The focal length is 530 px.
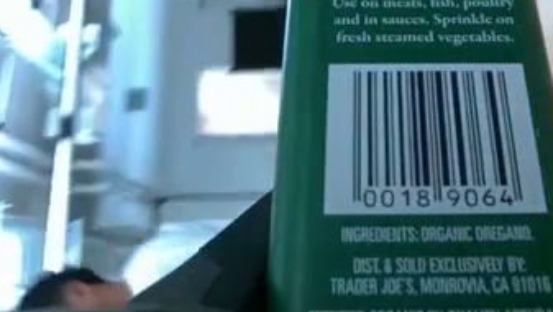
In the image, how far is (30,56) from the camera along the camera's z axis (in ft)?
12.228

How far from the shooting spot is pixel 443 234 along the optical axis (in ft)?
0.211

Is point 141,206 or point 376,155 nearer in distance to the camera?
point 376,155

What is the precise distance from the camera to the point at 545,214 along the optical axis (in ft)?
0.207

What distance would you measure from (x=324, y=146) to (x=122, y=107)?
4143 mm

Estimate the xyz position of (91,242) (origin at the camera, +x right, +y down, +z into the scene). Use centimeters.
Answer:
(-126.8, 59.6, 405.1)

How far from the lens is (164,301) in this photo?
0.066m

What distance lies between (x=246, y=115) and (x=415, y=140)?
4147mm

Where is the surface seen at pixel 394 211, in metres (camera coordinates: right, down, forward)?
(0.015, 0.007, 0.067)

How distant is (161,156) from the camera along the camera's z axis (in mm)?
4115

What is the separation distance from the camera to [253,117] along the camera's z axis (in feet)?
13.804

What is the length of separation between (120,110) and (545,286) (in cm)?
416.3

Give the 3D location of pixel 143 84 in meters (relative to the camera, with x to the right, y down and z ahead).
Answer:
(-0.939, -0.525, 4.061)

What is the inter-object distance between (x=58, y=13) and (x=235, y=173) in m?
1.648

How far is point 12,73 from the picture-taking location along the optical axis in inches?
143.30

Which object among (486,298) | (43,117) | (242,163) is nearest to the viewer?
(486,298)

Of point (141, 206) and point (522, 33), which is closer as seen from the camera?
point (522, 33)

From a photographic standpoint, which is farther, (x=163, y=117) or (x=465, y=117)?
(x=163, y=117)

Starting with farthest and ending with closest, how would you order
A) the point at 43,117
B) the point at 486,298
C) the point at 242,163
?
the point at 242,163, the point at 43,117, the point at 486,298

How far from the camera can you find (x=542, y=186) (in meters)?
0.065

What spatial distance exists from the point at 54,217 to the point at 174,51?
1389 mm

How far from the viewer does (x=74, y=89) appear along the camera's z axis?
3994 mm

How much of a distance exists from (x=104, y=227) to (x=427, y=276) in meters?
4.203
